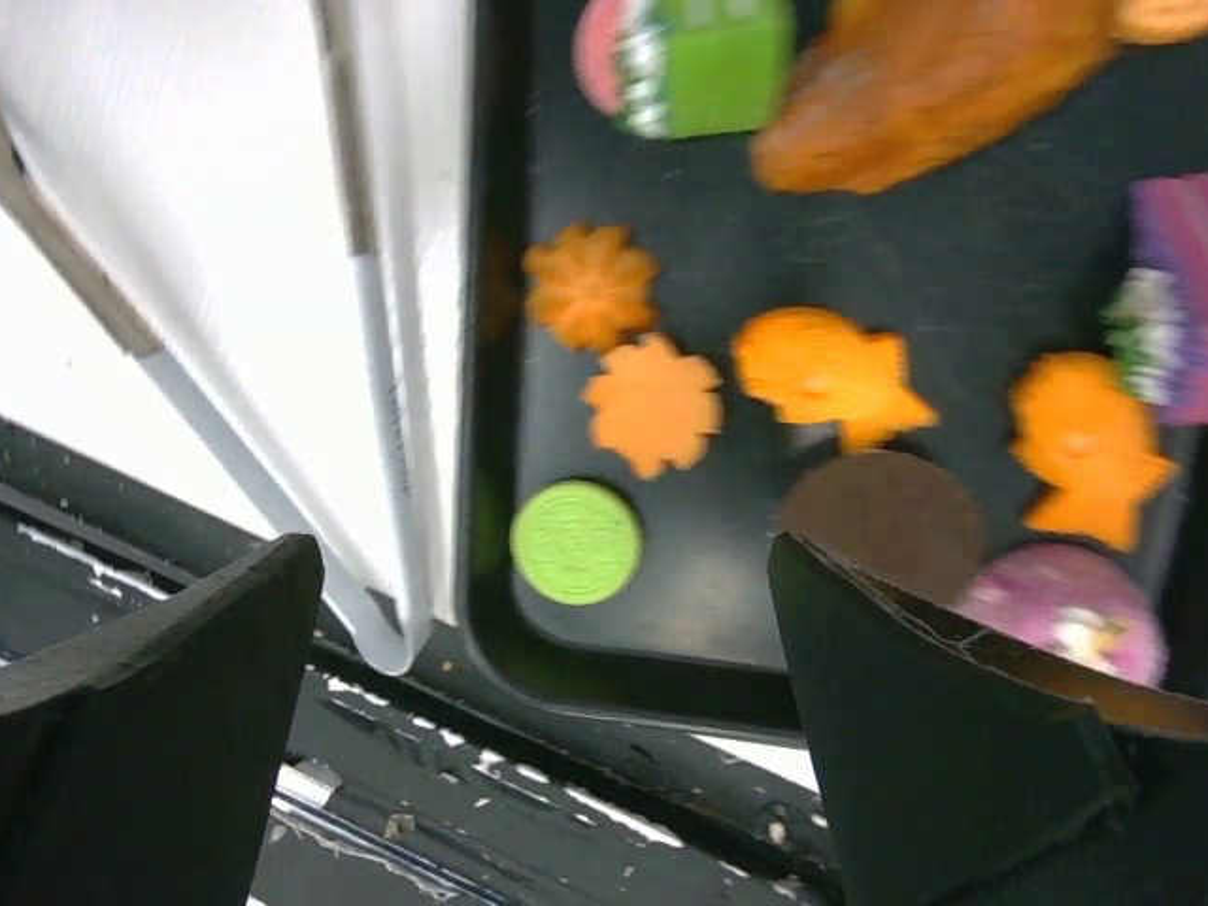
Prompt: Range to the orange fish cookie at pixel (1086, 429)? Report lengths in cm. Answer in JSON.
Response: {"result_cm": 24}

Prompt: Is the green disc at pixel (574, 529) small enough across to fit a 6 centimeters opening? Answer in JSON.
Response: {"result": true}

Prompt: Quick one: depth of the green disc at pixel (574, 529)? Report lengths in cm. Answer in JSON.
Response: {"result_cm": 28}

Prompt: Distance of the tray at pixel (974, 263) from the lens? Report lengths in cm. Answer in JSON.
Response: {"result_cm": 25}

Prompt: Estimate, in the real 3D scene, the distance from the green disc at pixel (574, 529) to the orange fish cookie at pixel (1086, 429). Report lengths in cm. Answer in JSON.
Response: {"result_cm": 16}

